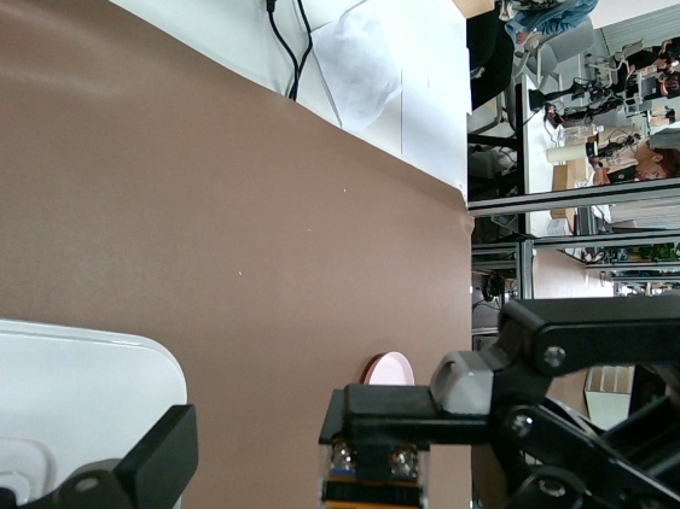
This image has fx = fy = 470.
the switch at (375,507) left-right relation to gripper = right
